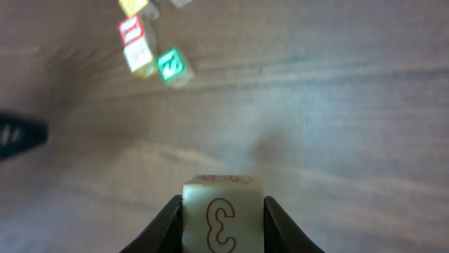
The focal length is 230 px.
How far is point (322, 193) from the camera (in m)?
0.237
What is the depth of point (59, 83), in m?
0.321
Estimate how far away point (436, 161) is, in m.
0.216
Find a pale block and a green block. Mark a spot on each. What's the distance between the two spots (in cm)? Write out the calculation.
Pale block: at (222, 197), depth ≈ 8.3 cm
Green block: at (170, 62), depth ≈ 25.0 cm
Gap across the image ≈ 11.0 cm
Depth gap = 25.0 - 8.3 = 16.7 cm
Distance = √(gap across the image² + depth gap²) = √(11.0² + 16.7²) = 20.0 cm
